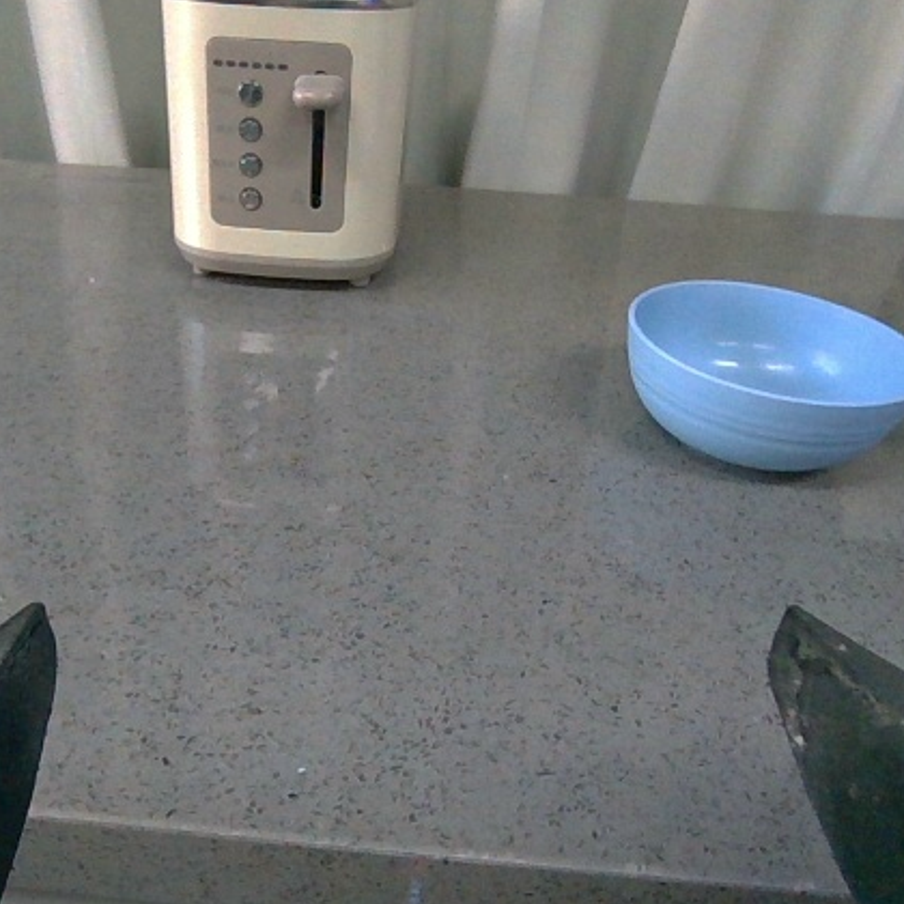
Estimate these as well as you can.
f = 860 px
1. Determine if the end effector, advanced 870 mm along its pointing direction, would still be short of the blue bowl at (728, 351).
No
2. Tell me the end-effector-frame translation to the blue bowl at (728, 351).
Move the gripper 209 mm to the right, 112 mm down and 348 mm forward.
